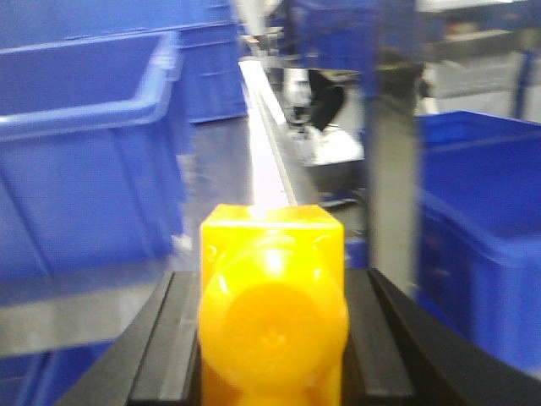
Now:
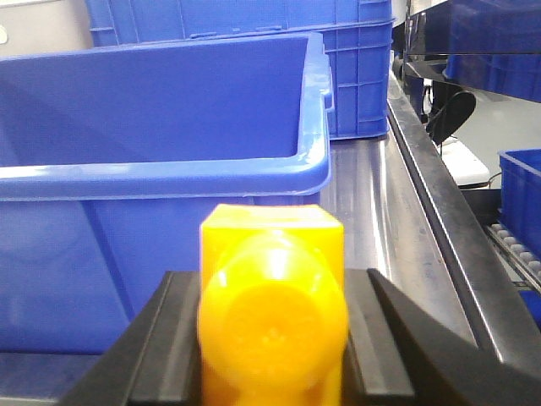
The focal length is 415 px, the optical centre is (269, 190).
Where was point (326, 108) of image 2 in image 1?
[168, 77]
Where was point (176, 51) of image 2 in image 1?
[53, 51]
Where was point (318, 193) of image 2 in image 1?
[154, 123]
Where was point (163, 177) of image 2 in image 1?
[45, 119]
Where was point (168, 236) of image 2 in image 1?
[55, 167]
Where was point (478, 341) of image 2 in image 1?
hidden
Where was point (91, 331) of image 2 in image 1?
[3, 256]
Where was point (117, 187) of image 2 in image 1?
[12, 130]
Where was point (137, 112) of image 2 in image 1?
[23, 107]
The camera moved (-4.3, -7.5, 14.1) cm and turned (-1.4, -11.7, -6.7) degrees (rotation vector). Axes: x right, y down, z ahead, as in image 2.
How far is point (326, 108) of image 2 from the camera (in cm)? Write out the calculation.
Match in image 1: (168, 77)
Lens distortion: small
Corrected for the turn = (168, 77) rotated by (1.4, 11.7, 6.7) degrees = (268, 63)
Parallax in x = 268 - 326 = -58 px
Pixels from centre = 268 - 269 = -1 px
Depth = (focal length * move right - pixels from centre * move ahead) / parallax = (415 * (-4.3) - (-1) * 14.1) / (-58) = (-1784.5 - (-14.1)) / (-58) = -1770.4 / (-58) = 30.5 cm
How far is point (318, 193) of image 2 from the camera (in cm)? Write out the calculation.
Match in image 1: (154, 123)
Lens distortion: small
Corrected for the turn = (154, 123) rotated by (1.4, 11.7, 6.7) degrees = (250, 107)
Parallax in y = 107 - 193 = -86 px
Pixels from centre = 107 - 190 = -83 px
Depth = (focal length * move down - pixels from centre * move ahead) / parallax = (415 * (-7.5) - (-83) * 14.1) / (-86) = (-3112.5 - (-1170.3)) / (-86) = -1942.2 / (-86) = 22.6 cm
